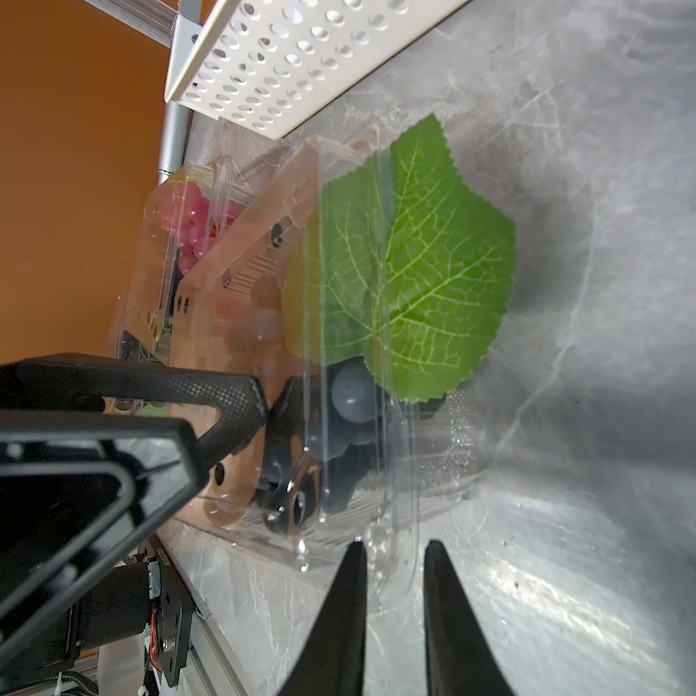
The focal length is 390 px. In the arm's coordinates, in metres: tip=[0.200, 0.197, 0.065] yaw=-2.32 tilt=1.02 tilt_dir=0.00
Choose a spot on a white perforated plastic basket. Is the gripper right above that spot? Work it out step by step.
White perforated plastic basket: at (278, 54)
Spot straight below the gripper: (525, 525)
Gap right in the image: about -0.109 m
Gap up in the image: about 0.226 m
Image right, in the arm's axes = (cos(yaw), sin(yaw)) = (cos(-2.32), sin(-2.32)) = (-0.681, -0.732)
Image up, in the arm's axes = (-sin(yaw), cos(yaw)) = (0.732, -0.681)
Move = gap right * image right + gap up * image up = -0.109 * (-0.681, -0.732) + 0.226 * (0.732, -0.681) = (0.240, -0.074) m
Goal = tip + move = (0.200, 0.197) + (0.240, -0.074) = (0.440, 0.123) m
Distance to move = sqrt(0.240^2 + (-0.074)^2) = 0.251 m
Lined up (within 0.02 m)? 0.251 >= 0.02, so no
